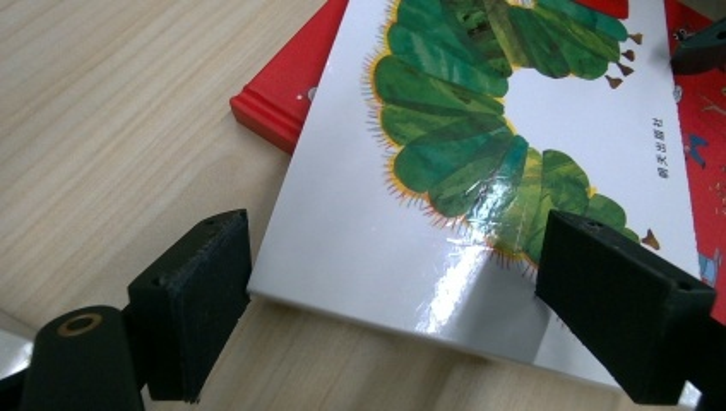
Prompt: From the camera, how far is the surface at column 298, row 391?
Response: 0.109 metres

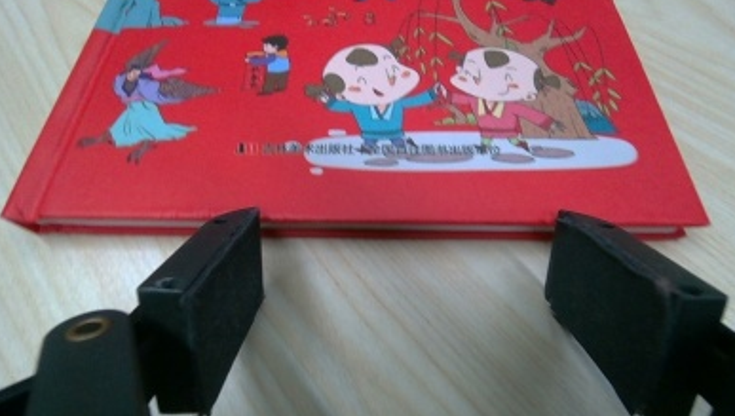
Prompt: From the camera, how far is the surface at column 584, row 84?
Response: 0.110 metres

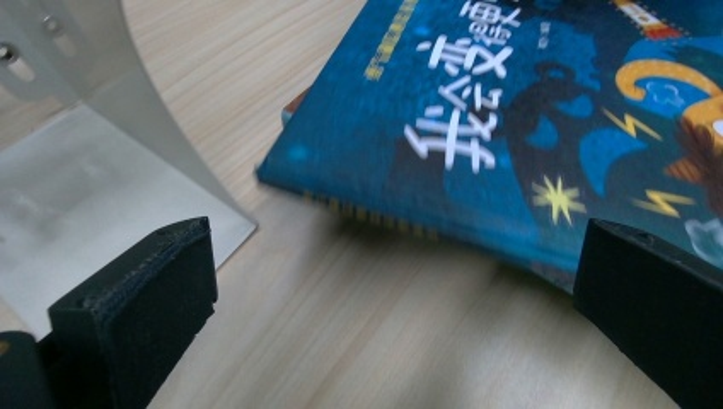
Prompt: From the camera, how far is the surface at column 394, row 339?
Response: 0.143 metres

